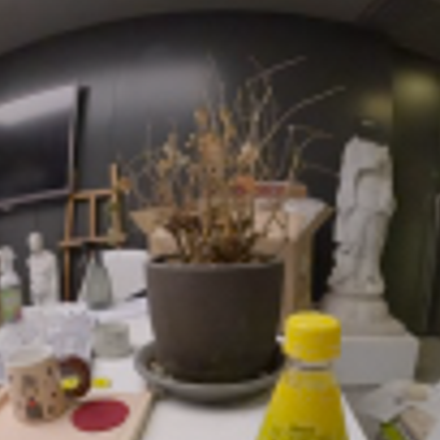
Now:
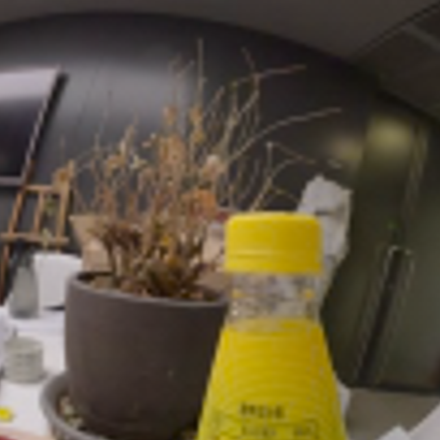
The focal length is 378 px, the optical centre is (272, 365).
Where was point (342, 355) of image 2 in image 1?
[408, 306]
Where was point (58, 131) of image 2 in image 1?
[92, 139]
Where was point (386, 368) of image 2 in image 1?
out of view
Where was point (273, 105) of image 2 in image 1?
[296, 77]
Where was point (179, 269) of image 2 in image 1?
[236, 241]
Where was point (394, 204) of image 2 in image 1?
[434, 153]
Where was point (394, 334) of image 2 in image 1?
out of view
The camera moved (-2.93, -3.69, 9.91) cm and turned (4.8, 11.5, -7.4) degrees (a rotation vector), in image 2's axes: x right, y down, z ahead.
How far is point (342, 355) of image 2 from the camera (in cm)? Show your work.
In image 1: (408, 306)
Lens distortion: too large to triangulate
Depth: about 327.2 cm
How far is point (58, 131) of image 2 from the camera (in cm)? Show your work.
In image 1: (92, 139)
Lens distortion: too large to triangulate
Depth: about 184.6 cm
